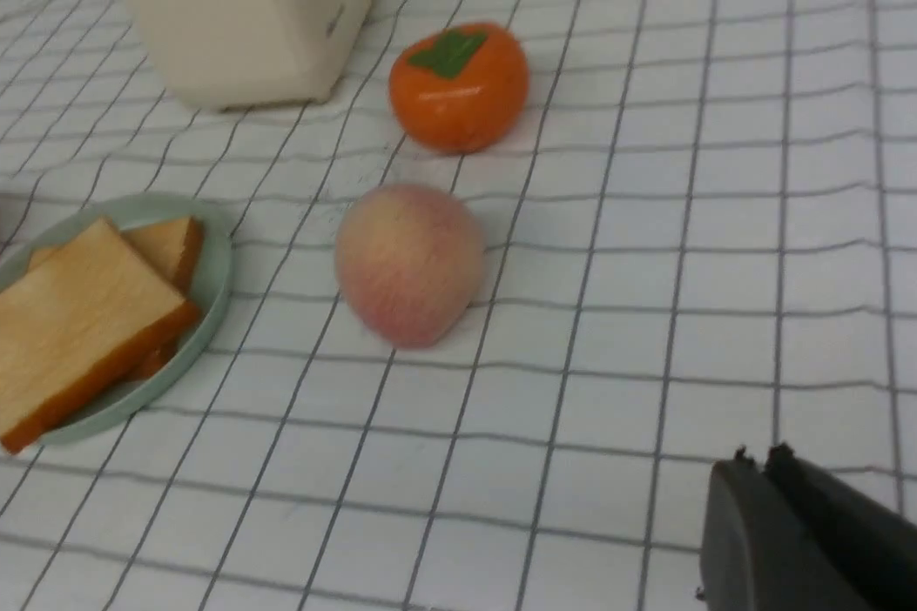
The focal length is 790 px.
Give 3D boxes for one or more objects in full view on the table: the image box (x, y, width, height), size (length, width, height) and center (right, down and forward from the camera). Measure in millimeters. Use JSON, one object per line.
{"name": "pink peach", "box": [335, 184, 149, 165], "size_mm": [72, 54, 74], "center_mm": [-20, -13, 399]}

